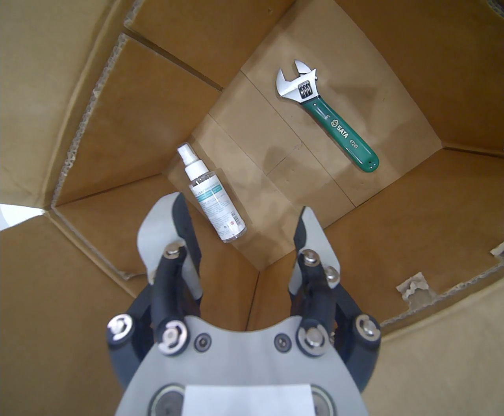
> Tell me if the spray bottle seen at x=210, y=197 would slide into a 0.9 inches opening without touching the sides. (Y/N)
N.
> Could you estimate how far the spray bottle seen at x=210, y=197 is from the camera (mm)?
242 millimeters.
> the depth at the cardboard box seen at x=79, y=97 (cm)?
10.4 centimeters.
